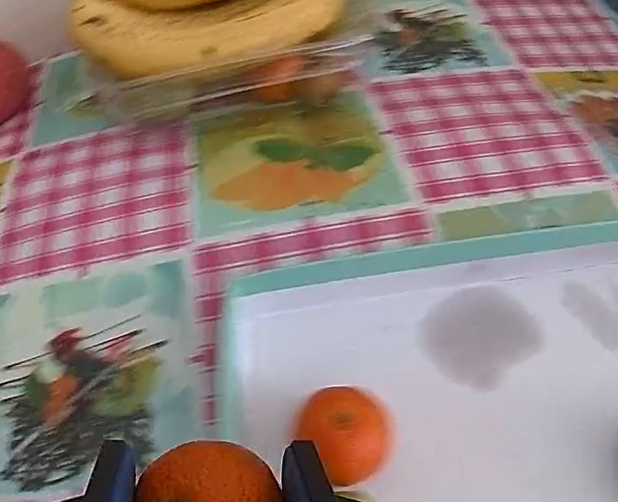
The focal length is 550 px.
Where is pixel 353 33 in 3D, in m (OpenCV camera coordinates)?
(0.029, -0.123, 0.296)

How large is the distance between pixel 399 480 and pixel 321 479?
0.13 m

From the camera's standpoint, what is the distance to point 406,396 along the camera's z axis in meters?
0.23

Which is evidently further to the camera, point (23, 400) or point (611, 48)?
point (611, 48)

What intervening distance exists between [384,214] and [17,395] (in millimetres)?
209

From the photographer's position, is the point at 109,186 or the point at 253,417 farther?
the point at 109,186

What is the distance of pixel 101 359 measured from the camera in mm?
250

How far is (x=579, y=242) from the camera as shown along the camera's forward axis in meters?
0.25

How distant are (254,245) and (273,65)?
10.7 centimetres

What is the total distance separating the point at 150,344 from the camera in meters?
0.25

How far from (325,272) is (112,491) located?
0.541 feet

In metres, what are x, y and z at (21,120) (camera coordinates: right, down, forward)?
(-0.218, -0.108, 0.378)

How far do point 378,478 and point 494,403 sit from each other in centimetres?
6.1

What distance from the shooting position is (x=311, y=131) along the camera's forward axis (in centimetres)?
32.6

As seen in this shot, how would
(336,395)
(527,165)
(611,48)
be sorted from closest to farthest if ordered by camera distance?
(336,395), (527,165), (611,48)

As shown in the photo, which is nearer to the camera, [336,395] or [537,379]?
[336,395]

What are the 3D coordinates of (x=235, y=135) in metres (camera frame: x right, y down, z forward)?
(-0.044, -0.071, 0.331)

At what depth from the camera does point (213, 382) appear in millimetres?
240

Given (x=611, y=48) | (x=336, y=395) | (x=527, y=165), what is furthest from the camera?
(x=611, y=48)

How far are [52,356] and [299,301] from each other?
12.8 cm

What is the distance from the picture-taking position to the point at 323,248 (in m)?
0.27

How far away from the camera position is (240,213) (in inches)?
11.34

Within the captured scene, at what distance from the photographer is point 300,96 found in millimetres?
337
